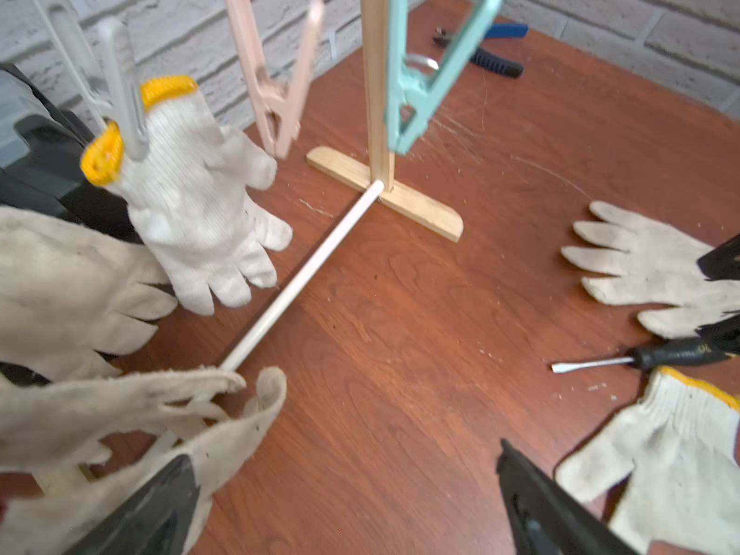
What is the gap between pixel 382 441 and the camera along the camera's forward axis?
0.941ft

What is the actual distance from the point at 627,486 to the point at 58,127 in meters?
0.522

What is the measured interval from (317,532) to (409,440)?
0.346 feet

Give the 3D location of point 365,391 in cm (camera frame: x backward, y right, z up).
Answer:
(-30.6, -0.6, -10.6)

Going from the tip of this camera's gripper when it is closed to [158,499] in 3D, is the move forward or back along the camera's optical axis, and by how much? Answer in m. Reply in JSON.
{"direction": "back", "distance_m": 0.027}

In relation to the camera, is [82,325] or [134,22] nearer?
[82,325]

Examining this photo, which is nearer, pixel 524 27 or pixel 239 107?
pixel 239 107

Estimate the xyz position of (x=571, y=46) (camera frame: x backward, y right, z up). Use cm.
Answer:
(-53.9, 32.5, 35.1)

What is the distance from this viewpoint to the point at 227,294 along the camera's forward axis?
266 millimetres

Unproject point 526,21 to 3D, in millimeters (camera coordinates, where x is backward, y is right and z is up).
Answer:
(-598, 281, 435)

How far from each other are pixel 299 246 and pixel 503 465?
321 millimetres

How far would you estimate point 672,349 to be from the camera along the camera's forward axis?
1.008ft

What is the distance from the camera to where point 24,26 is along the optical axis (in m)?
0.269

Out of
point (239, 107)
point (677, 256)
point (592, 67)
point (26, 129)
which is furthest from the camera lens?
point (592, 67)

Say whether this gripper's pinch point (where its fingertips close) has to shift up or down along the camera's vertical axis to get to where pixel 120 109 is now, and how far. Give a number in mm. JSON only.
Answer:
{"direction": "up", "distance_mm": 126}

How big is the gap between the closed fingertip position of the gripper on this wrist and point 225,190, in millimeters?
191

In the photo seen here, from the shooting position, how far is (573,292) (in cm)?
35.2

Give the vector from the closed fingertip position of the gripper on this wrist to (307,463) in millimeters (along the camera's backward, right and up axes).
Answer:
(-185, -52, -106)

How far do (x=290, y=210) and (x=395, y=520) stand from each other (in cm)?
33.1

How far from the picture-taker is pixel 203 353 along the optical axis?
31.9 cm

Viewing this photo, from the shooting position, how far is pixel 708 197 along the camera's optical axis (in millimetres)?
410

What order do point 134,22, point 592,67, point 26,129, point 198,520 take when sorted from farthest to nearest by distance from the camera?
point 592,67 → point 134,22 → point 198,520 → point 26,129

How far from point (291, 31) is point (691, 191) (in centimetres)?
56.8

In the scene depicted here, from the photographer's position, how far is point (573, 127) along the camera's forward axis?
1.517ft

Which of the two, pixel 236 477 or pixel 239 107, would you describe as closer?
pixel 236 477

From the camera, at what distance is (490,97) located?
48.9cm

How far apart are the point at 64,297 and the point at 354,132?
379mm
